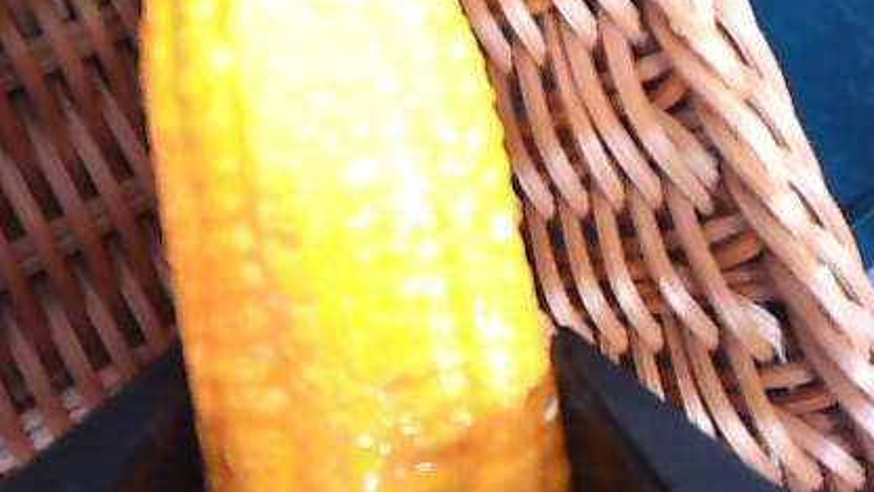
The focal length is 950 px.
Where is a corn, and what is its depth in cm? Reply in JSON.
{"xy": [362, 320], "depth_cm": 9.1}
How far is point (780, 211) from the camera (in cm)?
11.6
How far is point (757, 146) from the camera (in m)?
0.114
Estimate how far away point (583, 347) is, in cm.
11.2
